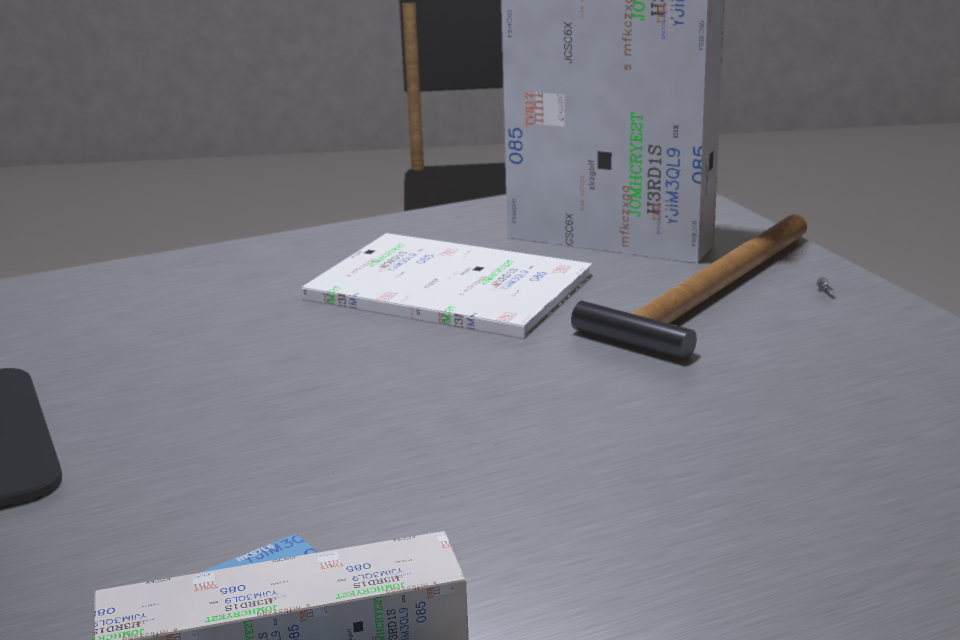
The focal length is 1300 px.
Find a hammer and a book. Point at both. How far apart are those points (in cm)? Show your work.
Hammer: pixel (684, 297), depth ~ 115.5 cm
Book: pixel (450, 284), depth ~ 122.3 cm
Offset across the image ~ 21.0 cm
Depth offset = 122.3 - 115.5 = 6.8 cm
Straight-line distance = sqrt(offset across the image**2 + depth offset**2) = sqrt(21.0**2 + 6.8**2) = 22.1 cm
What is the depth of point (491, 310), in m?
1.163
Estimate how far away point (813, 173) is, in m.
4.211
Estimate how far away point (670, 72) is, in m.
1.220
